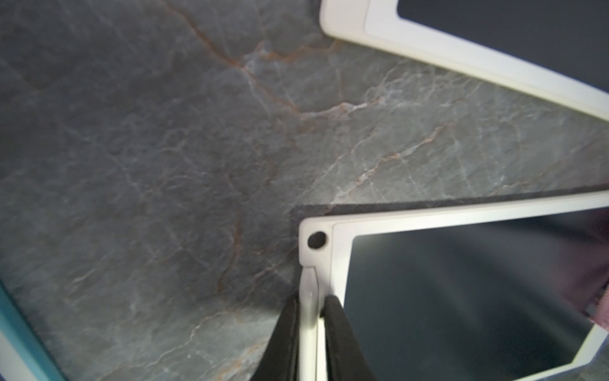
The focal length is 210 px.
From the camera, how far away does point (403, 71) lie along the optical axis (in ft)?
0.236

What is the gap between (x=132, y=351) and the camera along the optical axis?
0.281 ft

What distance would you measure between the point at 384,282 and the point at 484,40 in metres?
0.092

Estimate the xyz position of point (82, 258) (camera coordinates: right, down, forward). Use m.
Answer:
(-0.074, 0.022, 0.070)

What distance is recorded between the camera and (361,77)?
0.070 metres

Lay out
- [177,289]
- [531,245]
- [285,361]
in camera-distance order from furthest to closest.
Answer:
[531,245]
[177,289]
[285,361]

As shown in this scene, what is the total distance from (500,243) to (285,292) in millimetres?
105

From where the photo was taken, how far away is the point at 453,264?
10.1cm

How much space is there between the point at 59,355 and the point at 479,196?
181mm

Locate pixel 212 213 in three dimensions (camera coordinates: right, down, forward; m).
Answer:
(-0.032, 0.008, 0.074)

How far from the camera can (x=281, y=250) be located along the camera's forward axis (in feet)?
0.279

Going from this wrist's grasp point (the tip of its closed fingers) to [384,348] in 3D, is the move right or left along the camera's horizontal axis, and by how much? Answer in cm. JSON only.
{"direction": "right", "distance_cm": 4.1}

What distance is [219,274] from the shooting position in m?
0.083

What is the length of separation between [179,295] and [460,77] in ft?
0.424

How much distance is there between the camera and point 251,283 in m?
0.087

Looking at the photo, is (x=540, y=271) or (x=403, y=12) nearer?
(x=403, y=12)

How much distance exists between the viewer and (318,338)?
0.094m

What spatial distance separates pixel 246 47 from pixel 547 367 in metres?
0.271

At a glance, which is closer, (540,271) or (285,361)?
(285,361)

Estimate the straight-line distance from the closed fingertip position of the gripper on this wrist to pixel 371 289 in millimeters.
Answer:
31

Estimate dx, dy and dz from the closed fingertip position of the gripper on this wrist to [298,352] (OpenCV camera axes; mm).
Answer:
(-3, 14, -7)

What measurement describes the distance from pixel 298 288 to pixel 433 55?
96 millimetres

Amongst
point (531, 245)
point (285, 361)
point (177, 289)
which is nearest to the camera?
point (285, 361)

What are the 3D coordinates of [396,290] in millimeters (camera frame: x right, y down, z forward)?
(42, 44, 99)

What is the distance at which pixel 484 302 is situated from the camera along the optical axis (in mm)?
115

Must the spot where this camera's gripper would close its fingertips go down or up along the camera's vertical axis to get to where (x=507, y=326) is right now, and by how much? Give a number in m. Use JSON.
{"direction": "down", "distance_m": 0.028}

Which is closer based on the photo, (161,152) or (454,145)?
(161,152)
